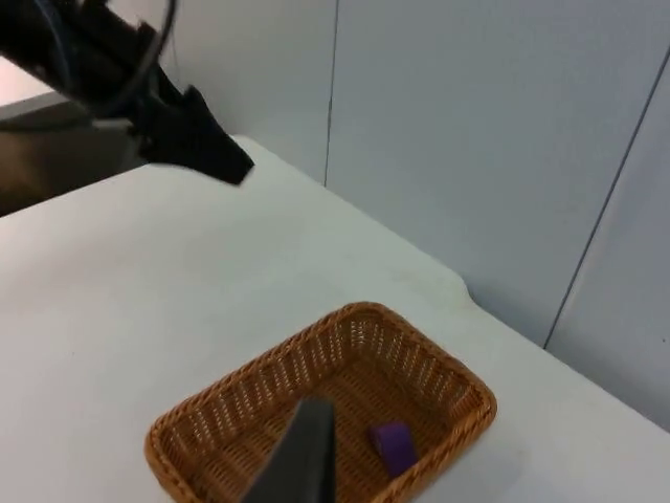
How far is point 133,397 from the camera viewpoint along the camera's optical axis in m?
0.669

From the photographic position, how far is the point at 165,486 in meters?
0.532

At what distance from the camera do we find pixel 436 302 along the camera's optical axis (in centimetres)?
81.6

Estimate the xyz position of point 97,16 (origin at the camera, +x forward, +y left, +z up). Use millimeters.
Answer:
(393, 144, 155)

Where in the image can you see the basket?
[263,414]

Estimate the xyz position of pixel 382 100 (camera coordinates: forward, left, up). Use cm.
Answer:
(83.4, -6.4, 22.1)

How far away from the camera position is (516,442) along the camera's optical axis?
2.173 ft

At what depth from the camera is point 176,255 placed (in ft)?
2.783

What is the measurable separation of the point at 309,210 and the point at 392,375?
34.0cm

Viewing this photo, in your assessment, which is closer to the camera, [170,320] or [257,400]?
[257,400]

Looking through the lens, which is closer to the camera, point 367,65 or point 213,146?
point 213,146

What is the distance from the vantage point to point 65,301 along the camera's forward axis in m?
0.768

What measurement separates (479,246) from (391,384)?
0.234 metres

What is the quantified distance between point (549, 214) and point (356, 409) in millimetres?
307

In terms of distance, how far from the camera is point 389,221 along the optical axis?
924 millimetres

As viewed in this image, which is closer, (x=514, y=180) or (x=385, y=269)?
(x=514, y=180)

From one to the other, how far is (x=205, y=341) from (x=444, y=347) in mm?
280

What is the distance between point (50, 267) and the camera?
811mm
